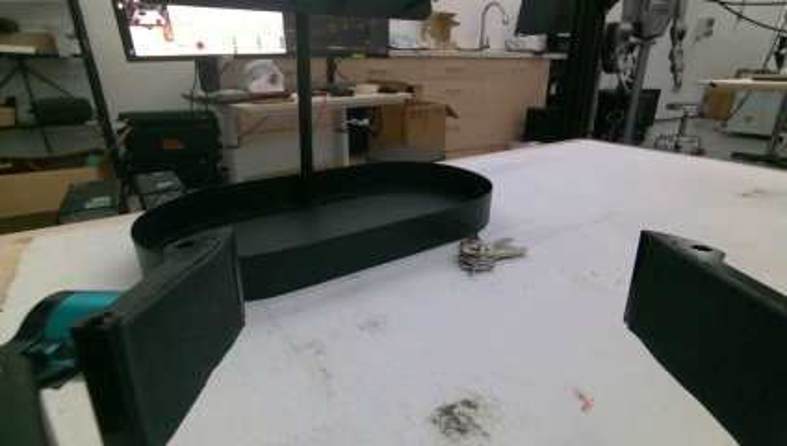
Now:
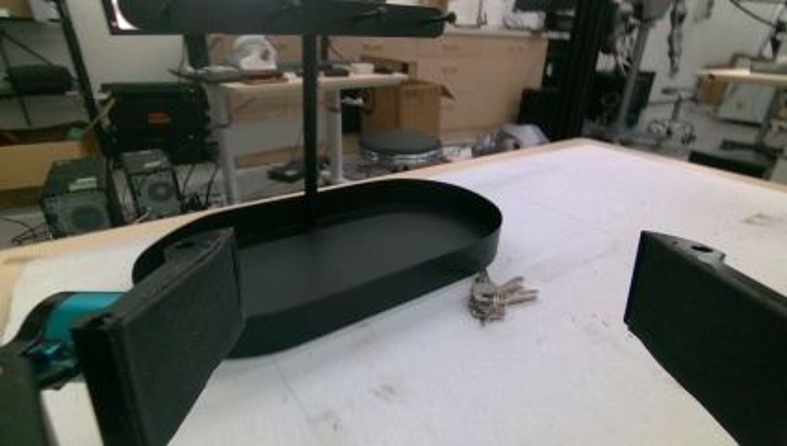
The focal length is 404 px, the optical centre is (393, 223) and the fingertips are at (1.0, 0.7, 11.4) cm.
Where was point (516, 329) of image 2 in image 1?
[504, 278]
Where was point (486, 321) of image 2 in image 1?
[474, 272]
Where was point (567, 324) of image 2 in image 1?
[555, 274]
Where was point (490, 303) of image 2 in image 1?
[477, 255]
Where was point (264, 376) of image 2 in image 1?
[253, 315]
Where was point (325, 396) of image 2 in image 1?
[311, 330]
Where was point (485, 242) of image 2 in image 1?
[474, 208]
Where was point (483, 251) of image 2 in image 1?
[472, 214]
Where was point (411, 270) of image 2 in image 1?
[398, 227]
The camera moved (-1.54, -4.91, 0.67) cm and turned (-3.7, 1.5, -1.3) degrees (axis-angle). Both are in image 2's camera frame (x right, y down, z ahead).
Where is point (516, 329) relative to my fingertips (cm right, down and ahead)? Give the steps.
Same point in image 1: (504, 278)
Lens distortion: small
With the camera's turn undone = (504, 278) rotated by (3.7, -1.5, 1.3) degrees = (491, 254)
Parallax in y = 254 − 329 = -75 px
Pixels from centre = 254 − 223 = 31 px
Depth = (focal length × move down − pixels from centre × move ahead) / parallax = (404 × (-4.91) − 31 × 0.67) / (-75) = (-1983.64 − 20.77) / (-75) = -2004.41 / (-75) = 26.7 cm
Right of the camera = (x − centre x) × depth / focal length = (516 − 393) × 26.7 / 404 = 8.1 cm
Down from the camera = (y − centre y) × depth / focal length = (329 − 223) × 26.7 / 404 = 7.0 cm
Offset = (right, down, depth) − fingertips = (8.1, 7.0, 26.7) − (1.0, 0.7, 11.4) = (7.1, 6.3, 15.3) cm
Between the fingers? no
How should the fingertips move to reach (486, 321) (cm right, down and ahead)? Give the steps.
Same point in image 1: (474, 272)
Lens distortion: small
With the camera's turn undone = (474, 272) rotated by (3.7, -1.5, 1.3) degrees = (462, 247)
Parallax in y = 247 − 321 = -74 px
Pixels from centre = 247 − 223 = 24 px
Depth = (focal length × move down − pixels from centre × move ahead) / parallax = (404 × (-4.91) − 24 × 0.67) / (-74) = (-1983.64 − 16.08) / (-74) = -1999.72 / (-74) = 27.0 cm
Right of the camera = (x − centre x) × depth / focal length = (486 − 393) × 27.0 / 404 = 6.2 cm
Down from the camera = (y − centre y) × depth / focal length = (321 − 223) × 27.0 / 404 = 6.5 cm
Offset = (right, down, depth) − fingertips = (6.2, 6.5, 27.0) − (1.0, 0.7, 11.4) = (5.2, 5.8, 15.6) cm
Between the fingers? no
